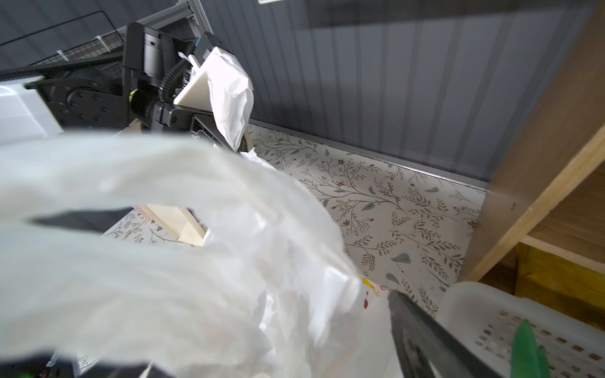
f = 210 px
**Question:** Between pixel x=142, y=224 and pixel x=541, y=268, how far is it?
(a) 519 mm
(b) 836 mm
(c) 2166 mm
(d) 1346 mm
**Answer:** b

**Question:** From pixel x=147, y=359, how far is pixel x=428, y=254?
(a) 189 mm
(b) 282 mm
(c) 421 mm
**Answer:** c

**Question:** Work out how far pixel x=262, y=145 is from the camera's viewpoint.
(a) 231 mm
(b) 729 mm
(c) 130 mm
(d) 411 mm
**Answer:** b

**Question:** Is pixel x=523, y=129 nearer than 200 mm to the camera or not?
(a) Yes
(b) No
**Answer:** b

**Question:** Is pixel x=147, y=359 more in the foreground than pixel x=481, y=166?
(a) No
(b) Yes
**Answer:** b

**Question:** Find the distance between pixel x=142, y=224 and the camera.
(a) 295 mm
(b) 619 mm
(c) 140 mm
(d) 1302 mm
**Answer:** b

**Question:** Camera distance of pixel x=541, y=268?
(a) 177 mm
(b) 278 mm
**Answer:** b

